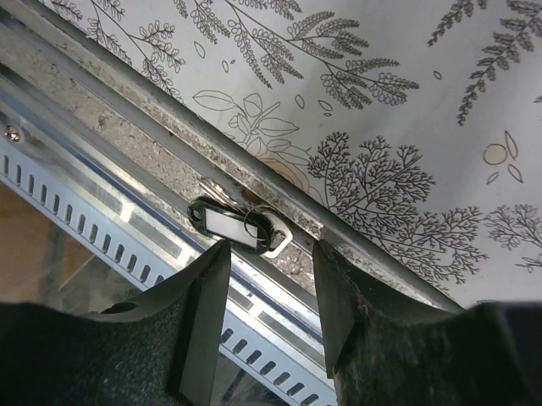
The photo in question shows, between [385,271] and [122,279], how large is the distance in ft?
0.577

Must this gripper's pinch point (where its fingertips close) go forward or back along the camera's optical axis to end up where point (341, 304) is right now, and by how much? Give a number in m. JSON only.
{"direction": "back", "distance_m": 0.060}

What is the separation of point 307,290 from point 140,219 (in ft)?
0.343

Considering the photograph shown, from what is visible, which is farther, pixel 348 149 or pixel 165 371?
pixel 348 149

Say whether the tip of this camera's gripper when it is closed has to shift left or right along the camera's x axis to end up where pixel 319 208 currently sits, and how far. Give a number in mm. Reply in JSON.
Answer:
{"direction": "right", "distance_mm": 21}

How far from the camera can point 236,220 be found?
0.165 meters

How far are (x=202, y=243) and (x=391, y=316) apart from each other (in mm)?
134

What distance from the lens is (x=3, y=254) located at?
0.282 m

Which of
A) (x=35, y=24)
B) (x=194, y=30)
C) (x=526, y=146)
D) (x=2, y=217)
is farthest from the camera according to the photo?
(x=2, y=217)

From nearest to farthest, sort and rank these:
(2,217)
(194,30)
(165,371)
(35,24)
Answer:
(165,371) → (194,30) → (35,24) → (2,217)

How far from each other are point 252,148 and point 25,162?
0.164m

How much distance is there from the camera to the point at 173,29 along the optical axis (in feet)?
0.449

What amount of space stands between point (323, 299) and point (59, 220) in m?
0.196

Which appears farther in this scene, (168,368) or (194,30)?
(194,30)

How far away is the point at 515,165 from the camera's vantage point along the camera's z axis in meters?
0.111

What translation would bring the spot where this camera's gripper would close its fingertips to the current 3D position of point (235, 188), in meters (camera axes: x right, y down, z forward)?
(-0.018, -0.028, 0.011)

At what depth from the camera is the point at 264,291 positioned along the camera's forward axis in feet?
0.596

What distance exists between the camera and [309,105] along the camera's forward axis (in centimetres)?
12.9

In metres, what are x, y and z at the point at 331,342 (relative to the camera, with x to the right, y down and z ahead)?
(0.018, 0.043, 0.105)

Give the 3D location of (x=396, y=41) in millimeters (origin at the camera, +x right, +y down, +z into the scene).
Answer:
(41, -55, 109)

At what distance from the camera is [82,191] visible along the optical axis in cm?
20.3

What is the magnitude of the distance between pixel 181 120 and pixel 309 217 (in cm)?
7.5

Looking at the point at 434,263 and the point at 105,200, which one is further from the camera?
the point at 105,200

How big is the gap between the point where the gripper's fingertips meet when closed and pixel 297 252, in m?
0.018

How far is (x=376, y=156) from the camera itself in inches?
5.03

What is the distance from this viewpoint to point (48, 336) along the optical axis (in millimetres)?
35

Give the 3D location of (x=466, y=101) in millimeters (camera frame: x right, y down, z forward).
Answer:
(64, -35, 109)
